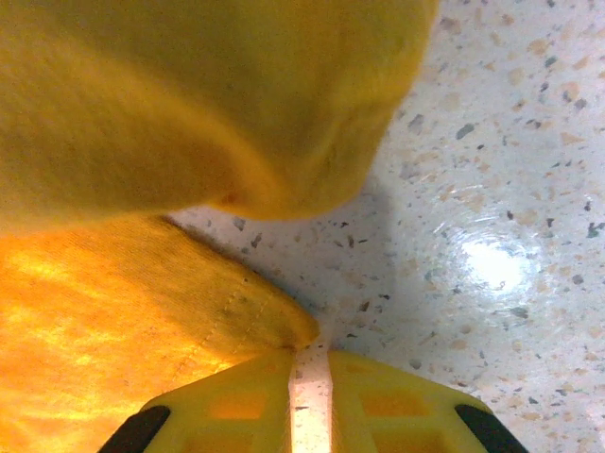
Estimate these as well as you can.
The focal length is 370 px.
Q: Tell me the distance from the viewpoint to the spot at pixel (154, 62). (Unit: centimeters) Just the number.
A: 6.4
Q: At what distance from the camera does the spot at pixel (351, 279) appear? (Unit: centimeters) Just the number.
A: 8.2
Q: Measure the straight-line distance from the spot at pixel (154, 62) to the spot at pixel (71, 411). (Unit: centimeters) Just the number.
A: 9.7
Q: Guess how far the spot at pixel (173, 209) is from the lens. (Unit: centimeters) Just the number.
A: 7.6
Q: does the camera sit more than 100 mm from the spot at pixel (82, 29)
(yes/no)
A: No.
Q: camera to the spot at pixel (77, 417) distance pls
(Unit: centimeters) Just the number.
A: 10.4
